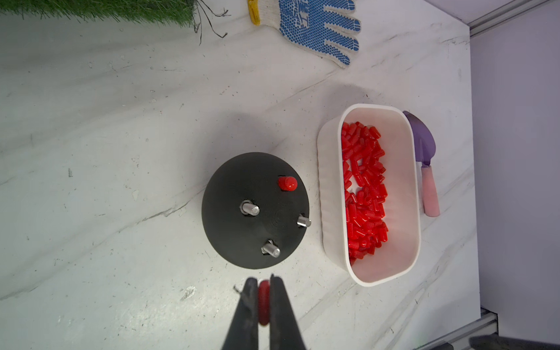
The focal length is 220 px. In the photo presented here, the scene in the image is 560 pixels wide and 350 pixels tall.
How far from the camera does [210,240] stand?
0.715 feet

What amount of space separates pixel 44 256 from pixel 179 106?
20.1cm

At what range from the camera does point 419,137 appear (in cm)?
46.2

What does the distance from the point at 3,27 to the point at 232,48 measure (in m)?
0.233

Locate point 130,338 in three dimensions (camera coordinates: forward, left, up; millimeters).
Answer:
(247, 167, -170)

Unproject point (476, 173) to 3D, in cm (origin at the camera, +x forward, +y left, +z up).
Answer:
(64.9, -53.6, 0.5)

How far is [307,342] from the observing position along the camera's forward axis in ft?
1.168

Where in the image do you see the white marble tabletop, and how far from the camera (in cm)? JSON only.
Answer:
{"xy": [92, 123], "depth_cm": 22.9}

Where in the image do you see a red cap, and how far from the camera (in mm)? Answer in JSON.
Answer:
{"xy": [287, 183], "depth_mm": 198}

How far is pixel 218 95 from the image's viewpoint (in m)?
0.295

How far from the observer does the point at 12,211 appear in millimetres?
200

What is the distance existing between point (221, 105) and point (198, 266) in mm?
199

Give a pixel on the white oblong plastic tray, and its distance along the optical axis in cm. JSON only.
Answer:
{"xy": [328, 188], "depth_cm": 33.8}

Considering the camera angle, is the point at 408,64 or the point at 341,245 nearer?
the point at 341,245

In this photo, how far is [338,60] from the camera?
38.9cm

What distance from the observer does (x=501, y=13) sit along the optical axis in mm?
590

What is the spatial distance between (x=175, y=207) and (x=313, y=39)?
0.324 metres

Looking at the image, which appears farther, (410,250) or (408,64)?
(408,64)

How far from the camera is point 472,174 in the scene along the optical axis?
606 mm

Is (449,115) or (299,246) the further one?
(449,115)
